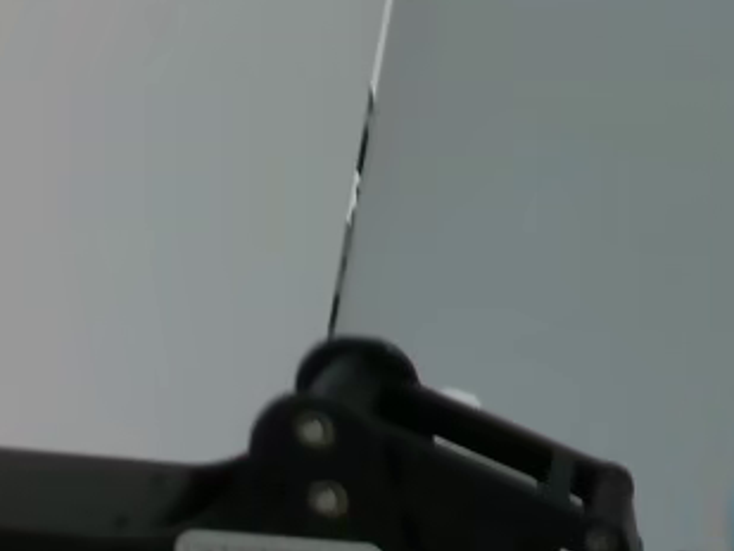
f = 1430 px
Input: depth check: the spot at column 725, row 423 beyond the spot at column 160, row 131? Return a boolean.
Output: False
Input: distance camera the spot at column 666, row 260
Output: The camera is 64.1 centimetres from the spot at column 666, row 260.
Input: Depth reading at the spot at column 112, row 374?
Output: 80.0 centimetres.
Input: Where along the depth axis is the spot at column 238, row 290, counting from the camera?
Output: Somewhere near 83.1 centimetres.
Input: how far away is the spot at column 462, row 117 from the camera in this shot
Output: 78.7 centimetres or so.
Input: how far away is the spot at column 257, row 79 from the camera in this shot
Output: Somewhere near 81.8 centimetres.
